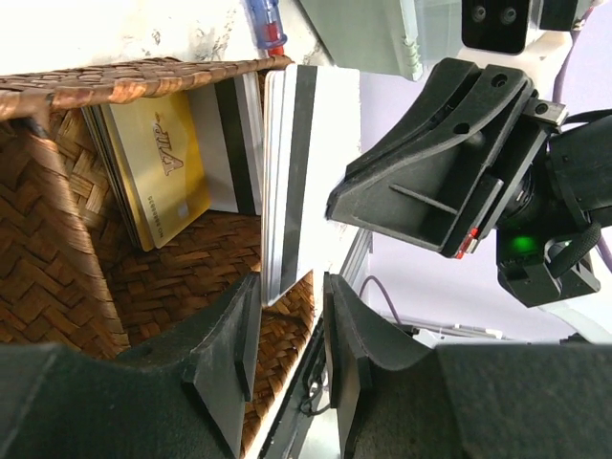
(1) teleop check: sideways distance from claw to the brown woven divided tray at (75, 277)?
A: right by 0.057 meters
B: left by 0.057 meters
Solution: B: left by 0.057 meters
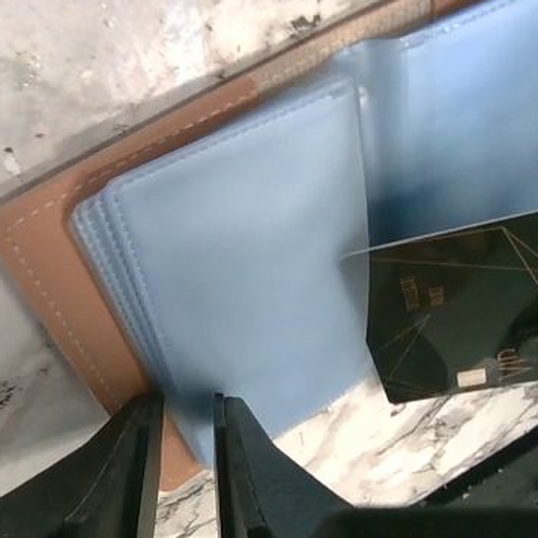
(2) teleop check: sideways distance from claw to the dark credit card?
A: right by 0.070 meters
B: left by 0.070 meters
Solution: A: right by 0.070 meters
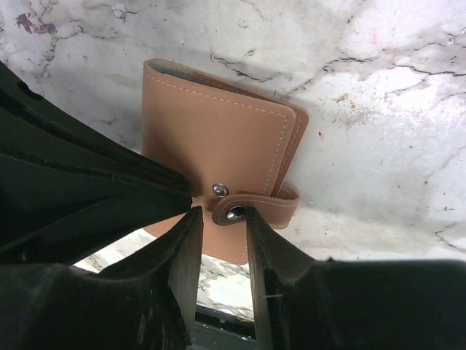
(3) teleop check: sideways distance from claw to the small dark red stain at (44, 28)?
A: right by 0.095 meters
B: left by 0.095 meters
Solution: B: left by 0.095 meters
